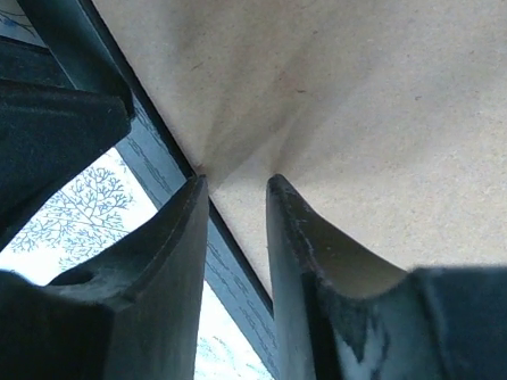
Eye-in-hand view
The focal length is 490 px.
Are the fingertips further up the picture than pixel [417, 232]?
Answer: Yes.
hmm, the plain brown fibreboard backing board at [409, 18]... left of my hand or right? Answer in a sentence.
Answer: To grasp the plain brown fibreboard backing board, the jaws have to slide right.
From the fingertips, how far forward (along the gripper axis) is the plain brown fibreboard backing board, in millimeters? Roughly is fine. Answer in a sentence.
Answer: Counting only the direction the gripper points, the plain brown fibreboard backing board is ahead of the jaw tips by 19 millimeters.
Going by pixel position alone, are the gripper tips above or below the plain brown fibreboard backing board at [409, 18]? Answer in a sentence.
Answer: The gripper tips appear below the plain brown fibreboard backing board at [409, 18] in the picture.
